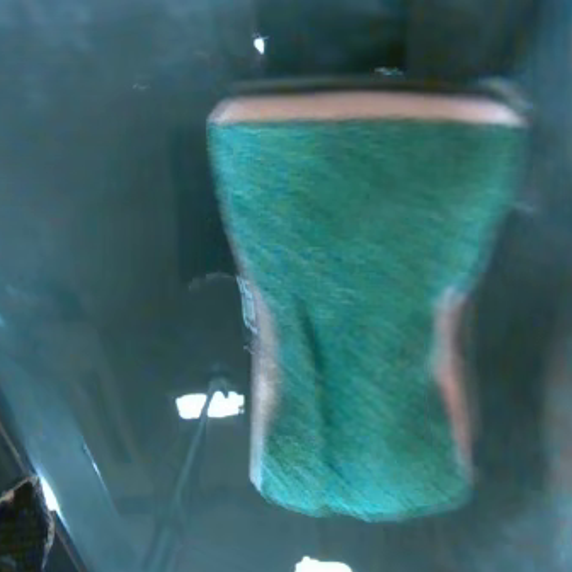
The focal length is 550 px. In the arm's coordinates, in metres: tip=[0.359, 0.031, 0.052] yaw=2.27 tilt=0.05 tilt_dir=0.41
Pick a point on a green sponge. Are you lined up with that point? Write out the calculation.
Green sponge: at (366, 177)
Going straight down, the gripper lands at: (311, 404)
Error right in the picture ~ 0.009 m
Error up in the picture ~ 0.050 m
Picture right, in the arm's axes = (cos(yaw), sin(yaw)) = (cos(2.27), sin(2.27)) = (-0.644, 0.765)
Picture up, in the arm's axes = (-sin(yaw), cos(yaw)) = (-0.765, -0.644)
Move = error right * picture right + error up * picture up = 0.009 * (-0.644, 0.765) + 0.050 * (-0.765, -0.644) = (-0.044, -0.025) m
New position = tip + move = (0.359, 0.031) + (-0.044, -0.025) = (0.315, 0.006) m
Length of the move = sqrt((-0.044)**2 + (-0.025)**2) = 0.051 m
Lined up (within 0.02 m)? 0.051 >= 0.02, so no
